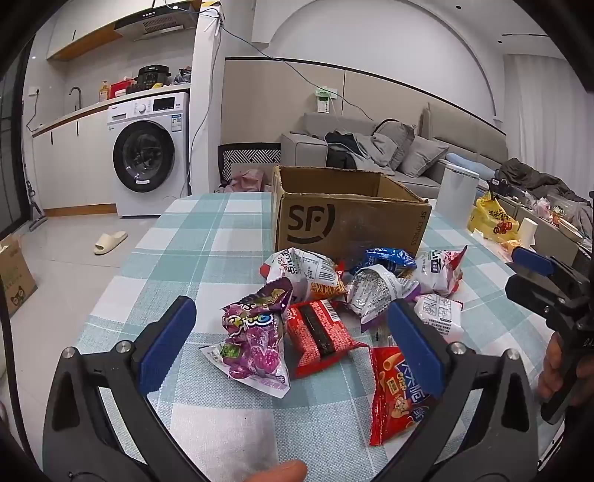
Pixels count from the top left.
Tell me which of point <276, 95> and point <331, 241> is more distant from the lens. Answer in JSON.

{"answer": "point <276, 95>"}

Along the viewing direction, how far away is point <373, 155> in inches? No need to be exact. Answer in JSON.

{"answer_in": 57}

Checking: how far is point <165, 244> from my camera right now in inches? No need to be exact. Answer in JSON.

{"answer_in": 13}

